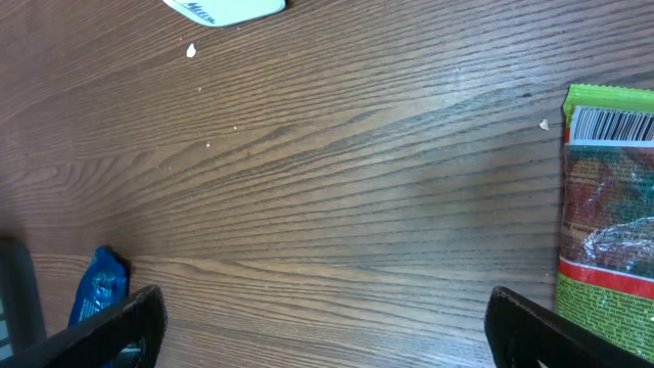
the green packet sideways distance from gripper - right: 6.0 inches
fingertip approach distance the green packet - 2.7 inches
